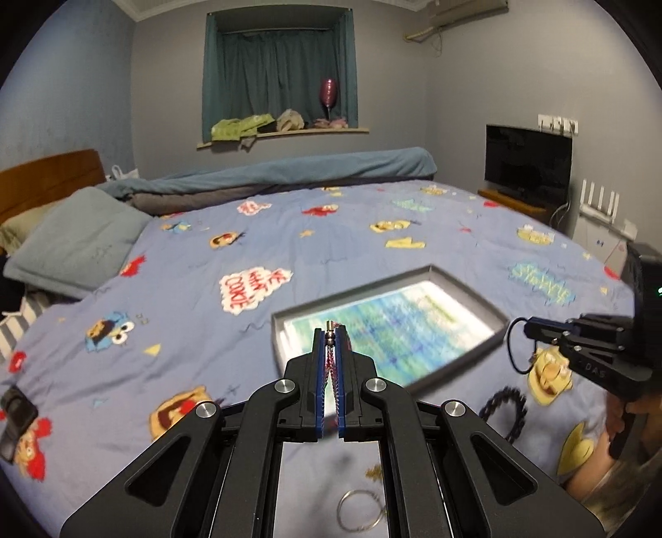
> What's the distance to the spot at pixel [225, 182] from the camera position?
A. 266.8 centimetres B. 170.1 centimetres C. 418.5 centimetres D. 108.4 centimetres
D.
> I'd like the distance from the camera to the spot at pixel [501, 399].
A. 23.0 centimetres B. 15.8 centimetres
A.
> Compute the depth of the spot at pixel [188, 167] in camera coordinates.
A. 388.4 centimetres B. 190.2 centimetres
B.
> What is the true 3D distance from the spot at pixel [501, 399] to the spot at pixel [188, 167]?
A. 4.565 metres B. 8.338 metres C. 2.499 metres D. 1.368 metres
C.
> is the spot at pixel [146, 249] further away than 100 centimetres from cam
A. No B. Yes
A.
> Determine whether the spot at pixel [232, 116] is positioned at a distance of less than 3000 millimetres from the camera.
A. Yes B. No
A.
